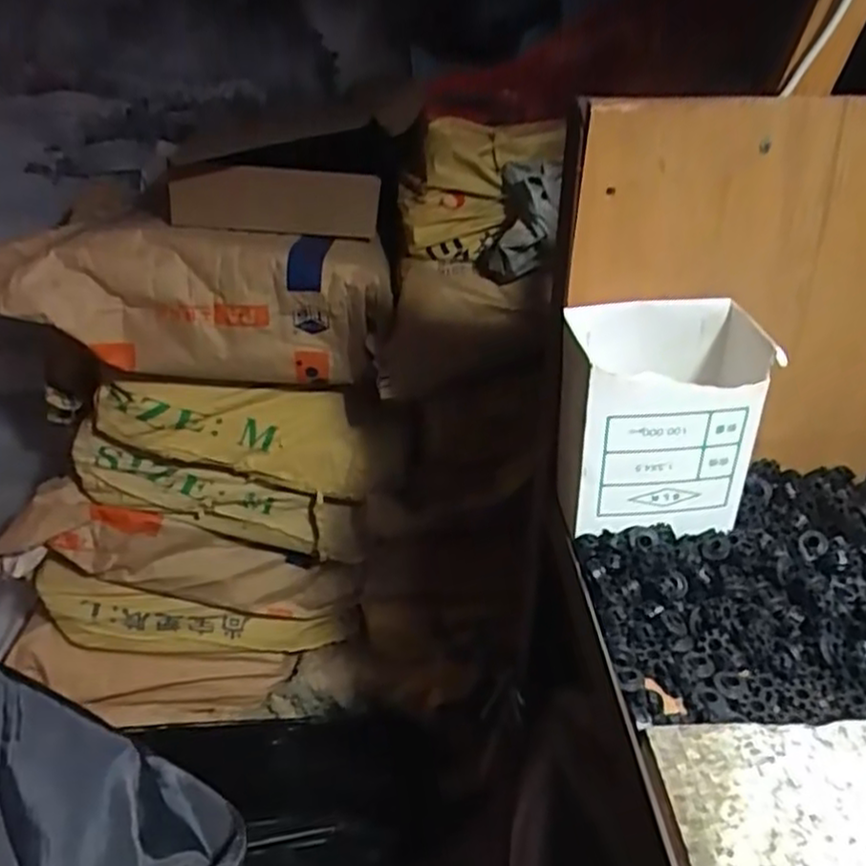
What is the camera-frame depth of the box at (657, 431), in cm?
51.0
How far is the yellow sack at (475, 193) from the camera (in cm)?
93.1
